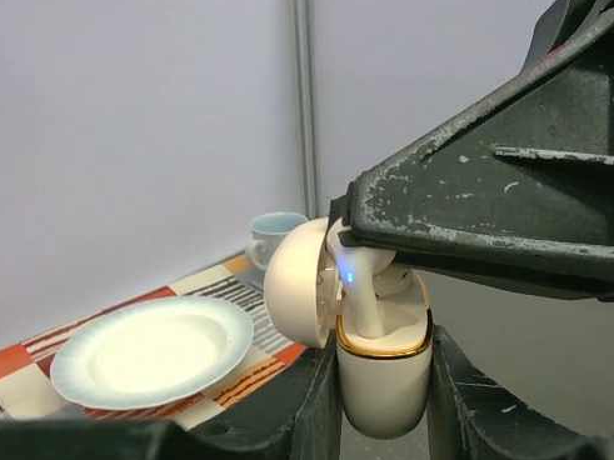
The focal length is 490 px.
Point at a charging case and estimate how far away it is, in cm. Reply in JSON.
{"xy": [384, 371], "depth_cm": 10.7}
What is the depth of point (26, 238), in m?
0.585
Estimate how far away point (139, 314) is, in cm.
59.9
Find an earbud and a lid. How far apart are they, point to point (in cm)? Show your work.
Earbud: at (359, 265), depth ≈ 10.4 cm
Lid: at (301, 280), depth ≈ 10.4 cm
Gap across the image ≈ 1.3 cm
Depth gap = 10.4 - 10.4 = 0.0 cm
Straight-line distance = sqrt(gap across the image^2 + depth gap^2) = sqrt(1.3^2 + 0.0^2) = 1.3 cm
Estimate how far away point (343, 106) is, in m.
0.905
